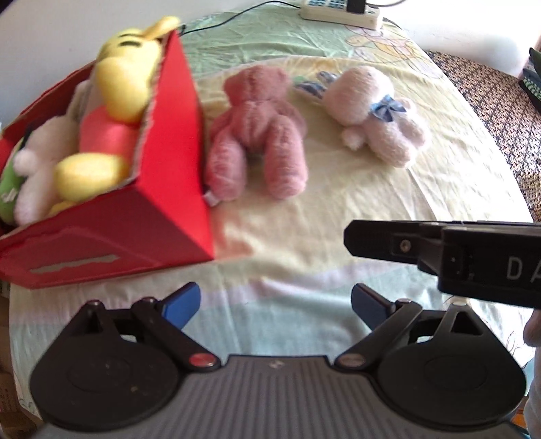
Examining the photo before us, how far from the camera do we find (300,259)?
213 millimetres

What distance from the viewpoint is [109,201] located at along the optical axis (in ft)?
0.355

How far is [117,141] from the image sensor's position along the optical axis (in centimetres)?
12.6

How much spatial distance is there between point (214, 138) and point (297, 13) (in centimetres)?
41.9

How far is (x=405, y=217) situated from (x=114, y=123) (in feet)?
0.824

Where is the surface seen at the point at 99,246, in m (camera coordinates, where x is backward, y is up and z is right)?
(-0.149, -0.019, -0.120)

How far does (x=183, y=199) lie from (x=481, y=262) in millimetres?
168

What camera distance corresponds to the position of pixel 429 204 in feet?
0.726

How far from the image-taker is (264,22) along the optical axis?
0.405m

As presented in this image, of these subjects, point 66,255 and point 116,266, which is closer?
point 66,255

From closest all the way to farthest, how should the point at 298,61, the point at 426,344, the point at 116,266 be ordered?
the point at 426,344, the point at 116,266, the point at 298,61

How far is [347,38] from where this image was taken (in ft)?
1.178

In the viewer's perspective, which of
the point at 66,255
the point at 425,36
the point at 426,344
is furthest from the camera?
the point at 425,36

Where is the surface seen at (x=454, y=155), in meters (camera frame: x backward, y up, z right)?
(-0.243, 0.080, 0.223)

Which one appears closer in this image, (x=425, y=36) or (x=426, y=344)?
(x=426, y=344)

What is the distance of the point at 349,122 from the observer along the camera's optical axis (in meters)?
0.235

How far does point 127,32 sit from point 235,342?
261 millimetres

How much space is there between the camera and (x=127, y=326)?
0.082 meters

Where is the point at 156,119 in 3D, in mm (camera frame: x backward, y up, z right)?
(-133, 60, -69)

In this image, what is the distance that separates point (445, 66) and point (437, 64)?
3.2 cm

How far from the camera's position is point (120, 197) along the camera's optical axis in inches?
4.27

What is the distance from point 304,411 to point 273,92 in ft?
0.860

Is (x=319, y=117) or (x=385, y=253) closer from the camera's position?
(x=385, y=253)
